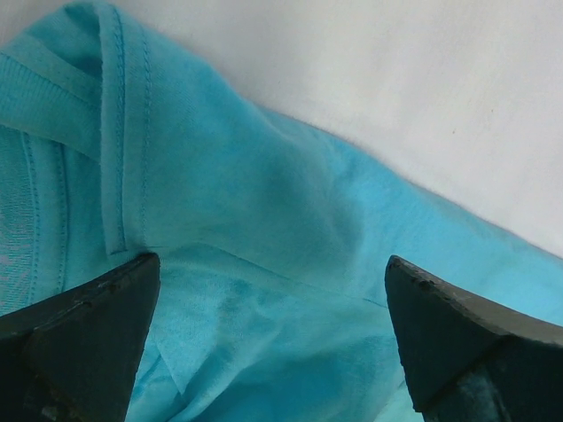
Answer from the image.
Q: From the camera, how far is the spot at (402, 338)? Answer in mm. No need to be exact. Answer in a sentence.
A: Relative to the camera, the spot at (402, 338) sits at a depth of 127 mm.
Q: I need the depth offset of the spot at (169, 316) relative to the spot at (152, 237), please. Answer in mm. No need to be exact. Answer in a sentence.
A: The difference in camera distance, the spot at (169, 316) minus the spot at (152, 237), is 22 mm.
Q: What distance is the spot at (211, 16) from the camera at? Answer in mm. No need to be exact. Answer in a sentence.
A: From where the picture was taken, the spot at (211, 16) is about 127 mm away.
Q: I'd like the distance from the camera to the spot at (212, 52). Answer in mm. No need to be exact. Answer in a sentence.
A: From the viewpoint of this photo, the spot at (212, 52) is 132 mm away.
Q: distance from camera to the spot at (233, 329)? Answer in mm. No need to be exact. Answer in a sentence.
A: From where the picture was taken, the spot at (233, 329) is about 178 mm away.
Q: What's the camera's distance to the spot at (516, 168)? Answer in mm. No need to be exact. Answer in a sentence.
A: In this image, the depth of the spot at (516, 168) is roughly 229 mm.
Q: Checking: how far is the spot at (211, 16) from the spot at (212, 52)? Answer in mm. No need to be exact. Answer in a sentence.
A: distance from the spot at (211, 16) to the spot at (212, 52) is roughly 11 mm
